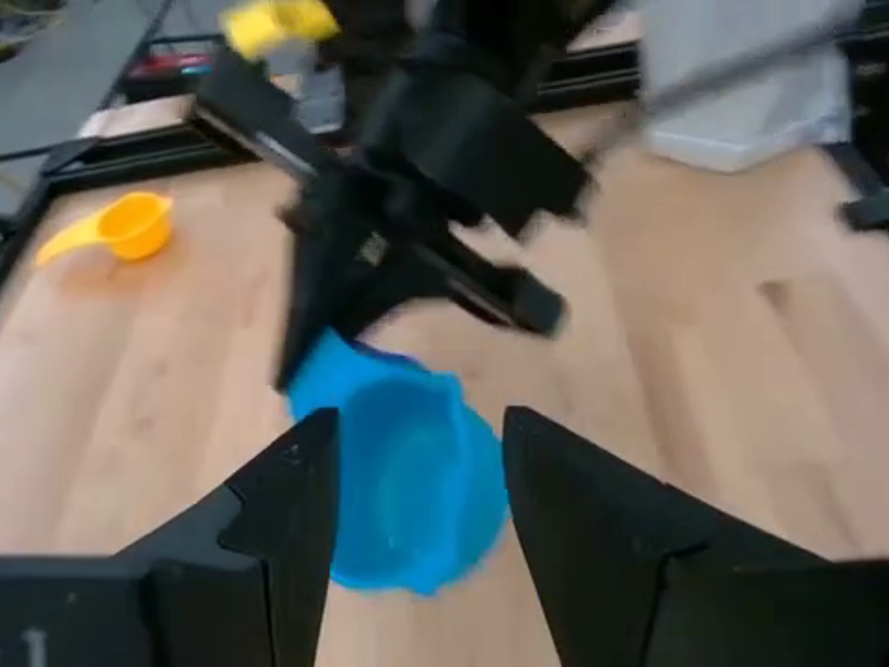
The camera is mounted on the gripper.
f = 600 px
Camera-to-light blue cup at <423, 493> range? Use a full sentence.
As far as I can tell, the light blue cup at <423, 493> is 19.0 cm from the camera.
Lateral offset, tool tip to the light blue cup at <423, 493>? Use a full sentence.
The side offset from the fingertips to the light blue cup at <423, 493> works out to 0.8 cm right.
Up or down, in the image from the gripper's camera, to point the fingers at the light blue cup at <423, 493>? Use a full sentence.
In the wrist camera frame, the gripper points at the light blue cup at <423, 493> by going down.
